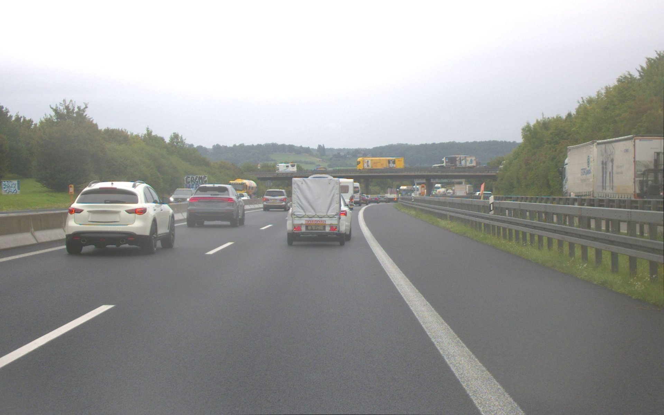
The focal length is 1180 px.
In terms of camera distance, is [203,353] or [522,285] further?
[522,285]

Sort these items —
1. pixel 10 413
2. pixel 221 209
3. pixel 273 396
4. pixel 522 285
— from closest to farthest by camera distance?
pixel 10 413, pixel 273 396, pixel 522 285, pixel 221 209

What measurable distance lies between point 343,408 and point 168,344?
3.66 m

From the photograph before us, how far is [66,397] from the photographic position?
28.4ft

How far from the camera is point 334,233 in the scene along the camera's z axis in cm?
3135

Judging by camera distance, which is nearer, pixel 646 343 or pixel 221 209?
pixel 646 343

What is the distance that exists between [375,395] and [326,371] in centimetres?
128

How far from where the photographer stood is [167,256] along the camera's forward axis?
25.8 m

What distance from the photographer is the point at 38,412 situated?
317 inches

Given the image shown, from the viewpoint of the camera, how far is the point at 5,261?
2335 cm

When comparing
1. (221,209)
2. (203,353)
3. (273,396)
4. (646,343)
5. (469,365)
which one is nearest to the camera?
(273,396)

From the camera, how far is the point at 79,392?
8834 millimetres

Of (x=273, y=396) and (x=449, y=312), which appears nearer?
(x=273, y=396)

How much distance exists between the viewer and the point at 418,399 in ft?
28.3

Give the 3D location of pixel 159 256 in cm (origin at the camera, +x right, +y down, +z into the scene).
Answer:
(-368, 114, 2565)

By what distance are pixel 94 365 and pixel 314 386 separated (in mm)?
2270

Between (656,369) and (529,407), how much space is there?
91.3 inches

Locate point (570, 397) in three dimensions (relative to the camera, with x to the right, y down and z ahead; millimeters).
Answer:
(1778, 1431, 8773)

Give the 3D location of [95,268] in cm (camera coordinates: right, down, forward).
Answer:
(-432, 119, 2187)

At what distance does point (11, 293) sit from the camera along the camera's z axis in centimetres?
1649

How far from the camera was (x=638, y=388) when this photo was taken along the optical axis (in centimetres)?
918

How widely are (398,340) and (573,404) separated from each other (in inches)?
139

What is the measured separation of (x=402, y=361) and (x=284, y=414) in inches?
105
